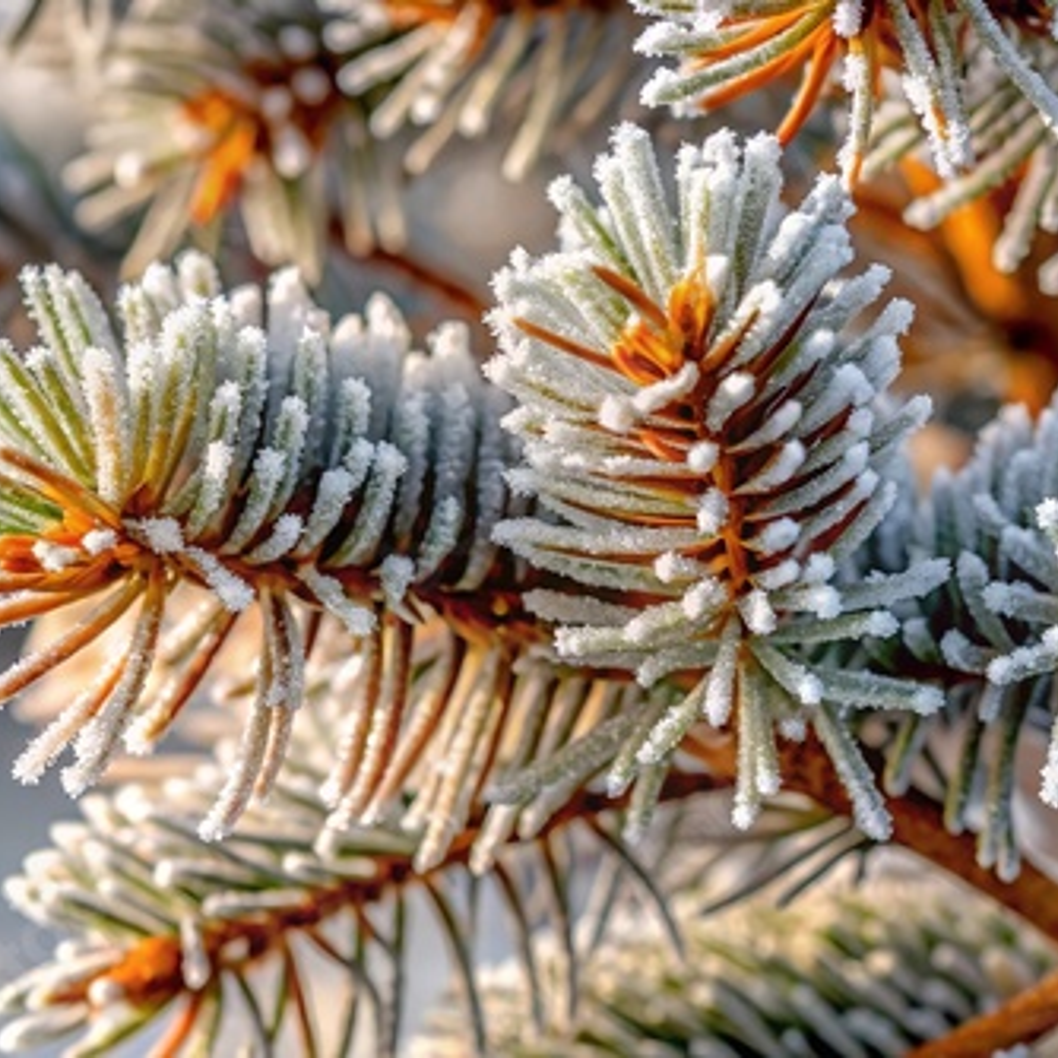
The pine branch at pixel (242, 536) is how far from the camera, in cm? Digits only.
28.9
The conifer twig at pixel (331, 901) is how far from the camera, in cm? Digits only.
34.7
The pine sprig at pixel (711, 457) is how far from the camera, in cm? Digits only.
27.9
The pine sprig at pixel (711, 457) — how wide is it in reality, in cm? Digits only.
3.9
